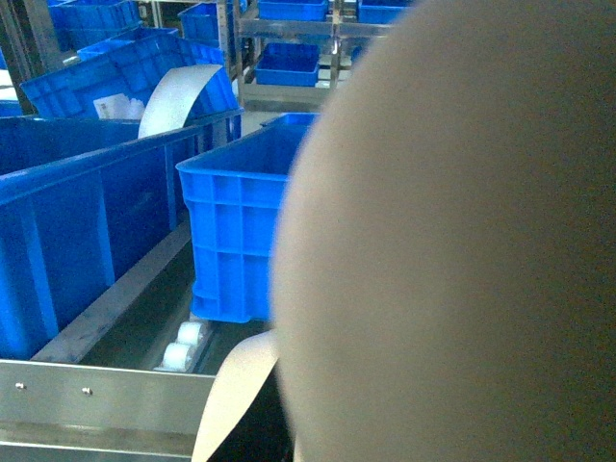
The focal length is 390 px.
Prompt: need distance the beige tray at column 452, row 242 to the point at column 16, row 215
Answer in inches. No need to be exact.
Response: That's roughly 15 inches.

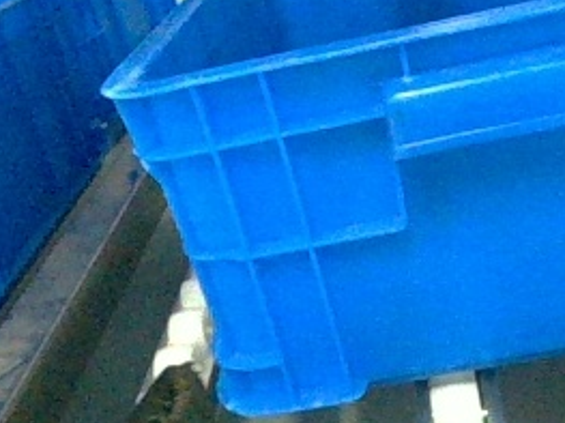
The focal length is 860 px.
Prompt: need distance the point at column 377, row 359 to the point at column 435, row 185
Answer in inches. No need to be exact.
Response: That's roughly 4 inches.

